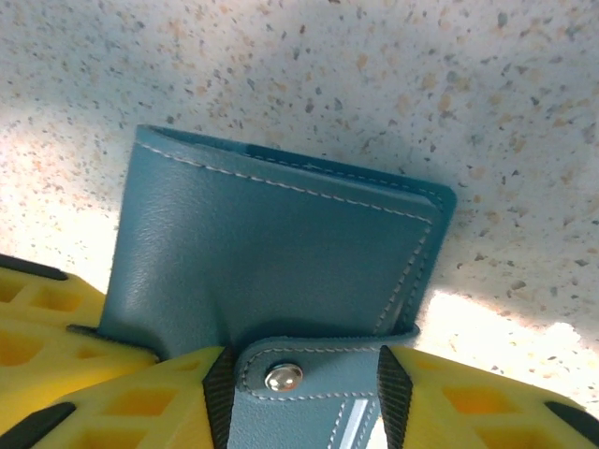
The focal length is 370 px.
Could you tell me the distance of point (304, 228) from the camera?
82 mm

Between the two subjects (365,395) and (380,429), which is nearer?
(365,395)

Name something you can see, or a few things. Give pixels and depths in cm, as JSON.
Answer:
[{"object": "small round metal snap", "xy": [283, 378], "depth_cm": 9.2}, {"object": "card holder", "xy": [281, 243], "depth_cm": 8.3}]

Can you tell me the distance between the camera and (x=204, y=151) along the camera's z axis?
0.075m

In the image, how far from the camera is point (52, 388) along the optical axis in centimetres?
7.0

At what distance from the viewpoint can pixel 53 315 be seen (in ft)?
0.287

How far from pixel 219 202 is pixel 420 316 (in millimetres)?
77

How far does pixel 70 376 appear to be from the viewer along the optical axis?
73mm

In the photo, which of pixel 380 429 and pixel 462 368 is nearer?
pixel 462 368

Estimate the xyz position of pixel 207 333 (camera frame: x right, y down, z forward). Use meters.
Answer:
(-0.023, 0.026, 0.090)

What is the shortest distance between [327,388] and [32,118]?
0.670 feet

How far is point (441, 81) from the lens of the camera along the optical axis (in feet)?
0.319

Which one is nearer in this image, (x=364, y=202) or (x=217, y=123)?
(x=364, y=202)

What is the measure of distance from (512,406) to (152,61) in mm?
157

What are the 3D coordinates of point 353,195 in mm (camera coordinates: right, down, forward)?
(12, -7, 81)

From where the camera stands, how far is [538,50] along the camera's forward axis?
3.37 inches

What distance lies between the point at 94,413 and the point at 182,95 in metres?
0.115

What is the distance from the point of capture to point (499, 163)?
9.6 cm
